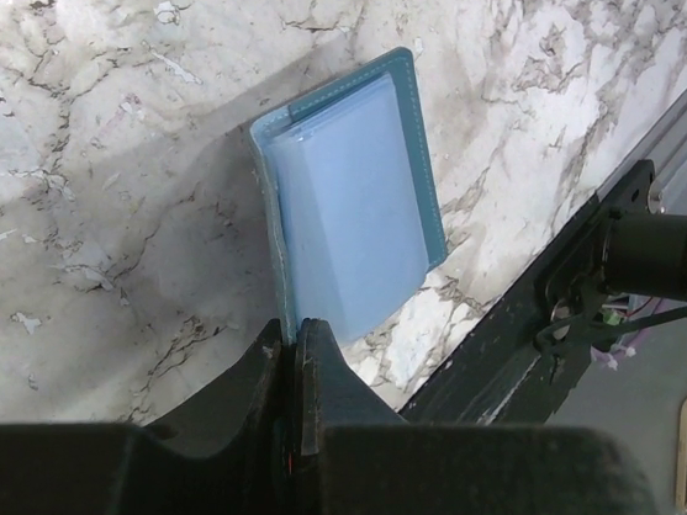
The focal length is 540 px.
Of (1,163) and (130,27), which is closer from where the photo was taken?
(1,163)

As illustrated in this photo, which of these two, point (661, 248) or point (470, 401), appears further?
point (661, 248)

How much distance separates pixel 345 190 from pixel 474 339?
0.166 metres

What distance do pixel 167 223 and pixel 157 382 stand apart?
5.7cm

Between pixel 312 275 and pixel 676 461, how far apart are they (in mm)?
668

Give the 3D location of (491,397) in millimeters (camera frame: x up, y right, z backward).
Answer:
(-90, 95, -346)

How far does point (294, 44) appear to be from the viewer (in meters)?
0.212

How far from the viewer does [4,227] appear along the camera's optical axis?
15.0 cm

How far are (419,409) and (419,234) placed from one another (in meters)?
0.110

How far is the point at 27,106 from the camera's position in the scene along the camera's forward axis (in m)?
0.151

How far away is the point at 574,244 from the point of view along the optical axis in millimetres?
390

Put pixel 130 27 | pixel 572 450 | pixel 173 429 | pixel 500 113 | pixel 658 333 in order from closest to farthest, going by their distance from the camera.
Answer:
pixel 572 450
pixel 173 429
pixel 130 27
pixel 500 113
pixel 658 333

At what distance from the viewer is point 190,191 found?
189mm

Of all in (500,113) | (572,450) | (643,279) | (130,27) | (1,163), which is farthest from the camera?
(643,279)

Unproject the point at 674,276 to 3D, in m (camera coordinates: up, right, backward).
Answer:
(-0.013, 0.226, -0.372)

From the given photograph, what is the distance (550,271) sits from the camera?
1.222ft

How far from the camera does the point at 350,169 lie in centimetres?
20.2

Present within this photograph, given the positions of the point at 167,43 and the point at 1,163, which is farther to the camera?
the point at 167,43

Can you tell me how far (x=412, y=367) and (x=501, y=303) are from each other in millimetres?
88

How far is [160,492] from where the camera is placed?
0.036 metres

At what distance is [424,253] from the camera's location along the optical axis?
25.1 centimetres

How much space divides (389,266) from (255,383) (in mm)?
142

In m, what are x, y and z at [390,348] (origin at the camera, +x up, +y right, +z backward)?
(-0.046, 0.024, -0.275)
